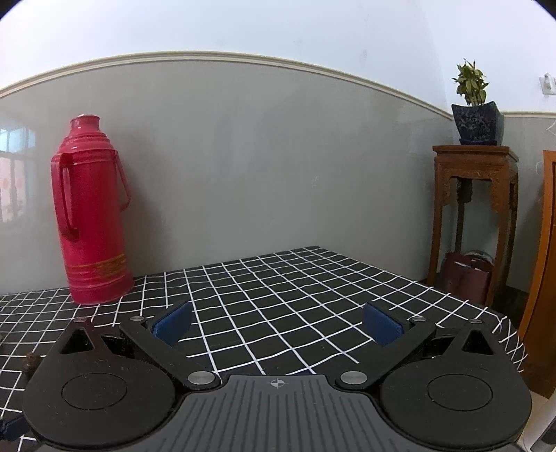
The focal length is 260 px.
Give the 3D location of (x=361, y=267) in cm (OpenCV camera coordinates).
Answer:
(17.8, 5.7, 53.6)

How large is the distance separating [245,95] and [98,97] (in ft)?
1.234

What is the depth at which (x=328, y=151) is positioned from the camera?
0.719m

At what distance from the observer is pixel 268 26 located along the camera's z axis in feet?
1.921

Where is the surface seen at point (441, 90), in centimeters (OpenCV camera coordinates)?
(85.9, -78.5, 99.3)

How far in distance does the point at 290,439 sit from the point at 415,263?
3.669 ft

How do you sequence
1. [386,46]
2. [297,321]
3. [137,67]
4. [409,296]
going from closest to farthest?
[297,321] → [409,296] → [137,67] → [386,46]

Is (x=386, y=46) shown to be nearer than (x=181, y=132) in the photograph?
No

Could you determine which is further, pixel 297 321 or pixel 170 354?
pixel 297 321

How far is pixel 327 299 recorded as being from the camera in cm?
40.9

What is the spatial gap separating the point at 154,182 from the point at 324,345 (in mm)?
489

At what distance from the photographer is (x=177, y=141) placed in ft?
1.777

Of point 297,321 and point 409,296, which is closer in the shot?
point 297,321

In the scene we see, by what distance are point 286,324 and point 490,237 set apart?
1.140m

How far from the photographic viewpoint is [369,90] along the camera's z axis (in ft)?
2.484

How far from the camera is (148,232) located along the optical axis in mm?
545

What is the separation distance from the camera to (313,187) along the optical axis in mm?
715

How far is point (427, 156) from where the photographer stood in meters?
0.942

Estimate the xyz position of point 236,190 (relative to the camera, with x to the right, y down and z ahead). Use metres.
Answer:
(-0.101, -0.124, 0.623)

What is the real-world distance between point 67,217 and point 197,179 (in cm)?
31.6

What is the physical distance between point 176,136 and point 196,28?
0.336m

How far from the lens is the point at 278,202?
67.6 centimetres

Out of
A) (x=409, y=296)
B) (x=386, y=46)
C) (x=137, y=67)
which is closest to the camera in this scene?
(x=409, y=296)
